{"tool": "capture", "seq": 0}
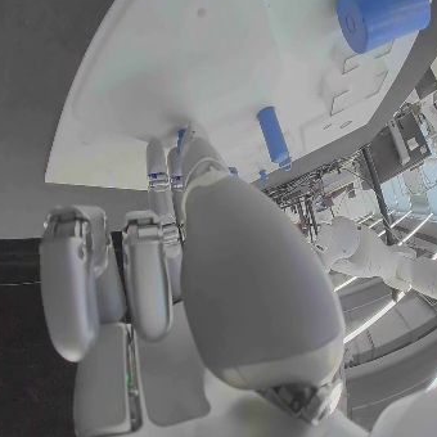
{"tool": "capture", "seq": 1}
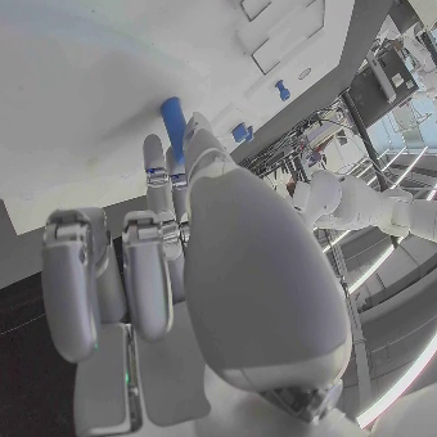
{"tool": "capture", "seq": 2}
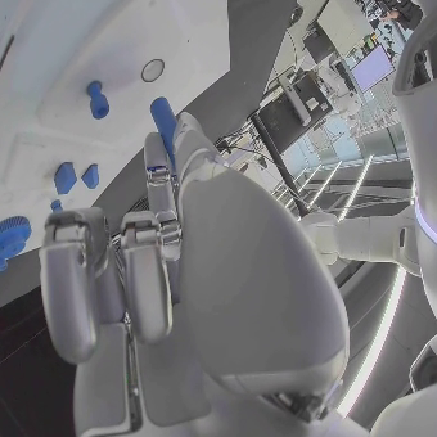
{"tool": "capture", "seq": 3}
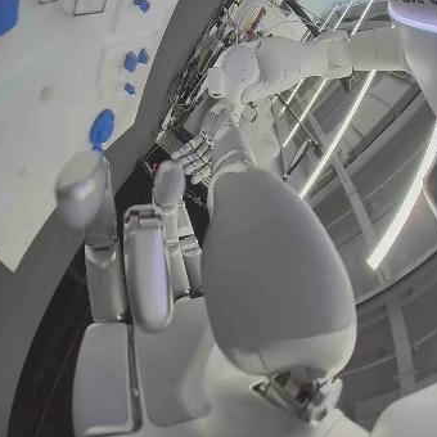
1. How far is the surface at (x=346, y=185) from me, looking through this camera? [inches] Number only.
88.2
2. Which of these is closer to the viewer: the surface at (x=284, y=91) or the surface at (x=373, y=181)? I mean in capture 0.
surface at (x=284, y=91)
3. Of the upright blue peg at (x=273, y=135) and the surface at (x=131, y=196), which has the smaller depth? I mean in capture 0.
upright blue peg at (x=273, y=135)
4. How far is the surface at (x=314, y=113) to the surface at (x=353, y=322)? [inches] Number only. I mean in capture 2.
108.9
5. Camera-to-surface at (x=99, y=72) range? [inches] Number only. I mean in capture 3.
7.0
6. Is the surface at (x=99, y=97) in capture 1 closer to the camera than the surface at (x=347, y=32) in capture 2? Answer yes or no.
yes
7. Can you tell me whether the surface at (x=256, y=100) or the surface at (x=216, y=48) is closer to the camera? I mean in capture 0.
surface at (x=216, y=48)
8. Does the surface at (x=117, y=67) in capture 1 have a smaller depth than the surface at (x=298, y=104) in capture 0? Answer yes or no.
yes
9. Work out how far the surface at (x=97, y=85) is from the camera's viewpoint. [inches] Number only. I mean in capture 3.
7.5
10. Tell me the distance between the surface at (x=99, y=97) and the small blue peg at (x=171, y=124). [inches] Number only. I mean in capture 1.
2.1
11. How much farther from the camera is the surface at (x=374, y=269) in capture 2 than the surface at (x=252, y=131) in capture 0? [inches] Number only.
83.5
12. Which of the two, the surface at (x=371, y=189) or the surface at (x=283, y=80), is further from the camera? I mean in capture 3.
surface at (x=371, y=189)
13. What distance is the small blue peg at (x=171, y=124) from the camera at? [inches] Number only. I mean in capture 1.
4.6
